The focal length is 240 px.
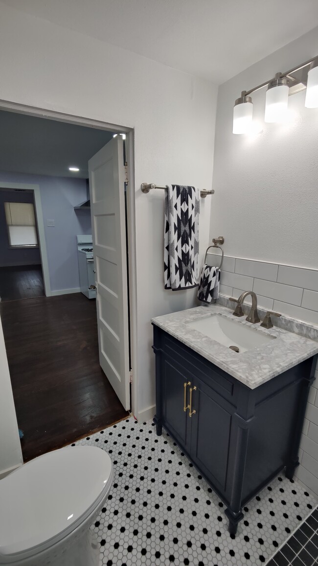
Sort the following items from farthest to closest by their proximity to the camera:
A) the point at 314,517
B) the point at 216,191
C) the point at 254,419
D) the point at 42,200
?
the point at 42,200, the point at 216,191, the point at 314,517, the point at 254,419

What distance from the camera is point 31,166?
3754mm

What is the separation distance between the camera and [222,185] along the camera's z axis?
63.9 inches

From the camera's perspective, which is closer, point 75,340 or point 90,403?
point 90,403

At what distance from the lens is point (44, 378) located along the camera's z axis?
89.4 inches

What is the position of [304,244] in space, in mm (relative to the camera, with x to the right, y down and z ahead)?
(724, -192, 1213)

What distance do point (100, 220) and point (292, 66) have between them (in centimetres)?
145

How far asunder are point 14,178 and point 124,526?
4857 millimetres

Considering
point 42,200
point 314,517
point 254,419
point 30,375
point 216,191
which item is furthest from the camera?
point 42,200

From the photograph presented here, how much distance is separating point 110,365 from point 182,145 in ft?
5.74

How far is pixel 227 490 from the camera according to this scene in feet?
3.64

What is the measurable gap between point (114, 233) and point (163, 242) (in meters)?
0.34

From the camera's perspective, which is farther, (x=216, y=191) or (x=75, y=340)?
(x=75, y=340)

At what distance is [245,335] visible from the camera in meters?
1.37

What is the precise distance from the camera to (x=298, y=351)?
1.08m

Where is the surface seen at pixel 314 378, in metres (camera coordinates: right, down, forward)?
(0.76, 0.47, 1.19)

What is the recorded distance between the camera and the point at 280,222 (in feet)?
4.29

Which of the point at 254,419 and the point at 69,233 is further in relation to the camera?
the point at 69,233

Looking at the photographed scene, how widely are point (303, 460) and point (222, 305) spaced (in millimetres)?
944

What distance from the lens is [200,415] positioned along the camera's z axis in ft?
4.01

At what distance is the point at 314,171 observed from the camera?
1.13 m

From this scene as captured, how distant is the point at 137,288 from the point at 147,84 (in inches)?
44.9

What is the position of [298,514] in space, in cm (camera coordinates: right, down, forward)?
(69, 115, 120)
